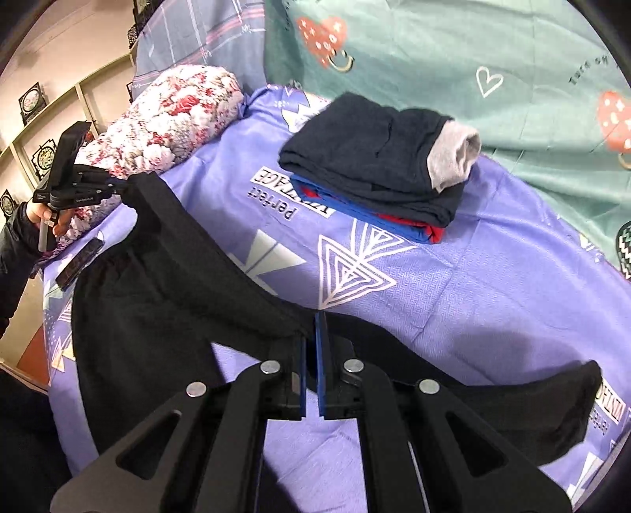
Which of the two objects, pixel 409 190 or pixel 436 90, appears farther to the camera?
pixel 436 90

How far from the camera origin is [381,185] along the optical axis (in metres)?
0.24

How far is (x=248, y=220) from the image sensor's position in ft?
1.16

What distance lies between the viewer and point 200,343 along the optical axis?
9.81 inches

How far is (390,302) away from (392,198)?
0.362 feet

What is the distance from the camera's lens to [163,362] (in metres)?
0.23

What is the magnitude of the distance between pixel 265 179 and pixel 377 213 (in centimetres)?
19.9

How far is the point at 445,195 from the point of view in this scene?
220 millimetres

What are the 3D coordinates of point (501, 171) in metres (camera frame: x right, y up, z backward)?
(0.296, 0.136, -0.276)

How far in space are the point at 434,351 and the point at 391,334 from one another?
0.05 meters

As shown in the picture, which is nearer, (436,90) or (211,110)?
(436,90)

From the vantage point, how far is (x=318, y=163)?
0.27 m

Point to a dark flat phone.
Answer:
(79, 259)

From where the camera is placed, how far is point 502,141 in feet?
0.85

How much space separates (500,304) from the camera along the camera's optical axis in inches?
8.40

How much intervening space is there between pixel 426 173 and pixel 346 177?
90 mm

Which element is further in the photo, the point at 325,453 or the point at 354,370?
the point at 325,453

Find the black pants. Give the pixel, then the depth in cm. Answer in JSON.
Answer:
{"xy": [157, 284], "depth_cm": 29.4}

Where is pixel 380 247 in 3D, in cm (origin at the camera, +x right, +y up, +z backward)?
(8.1, 1.3, -28.3)
